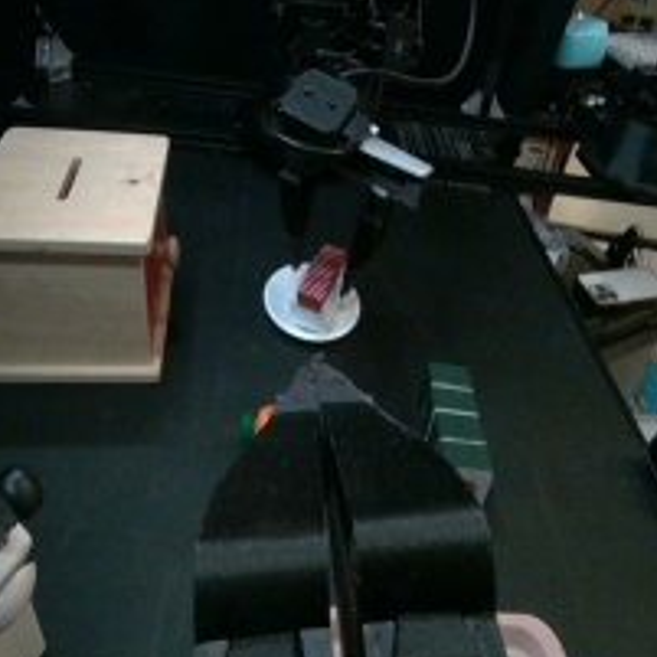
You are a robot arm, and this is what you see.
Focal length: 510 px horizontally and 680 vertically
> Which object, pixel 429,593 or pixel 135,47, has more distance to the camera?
pixel 135,47
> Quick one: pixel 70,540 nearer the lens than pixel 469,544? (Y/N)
N
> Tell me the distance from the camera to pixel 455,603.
0.063 m
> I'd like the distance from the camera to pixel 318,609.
0.061 m
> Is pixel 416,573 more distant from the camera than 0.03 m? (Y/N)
Y
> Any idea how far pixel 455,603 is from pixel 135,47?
1.026 m
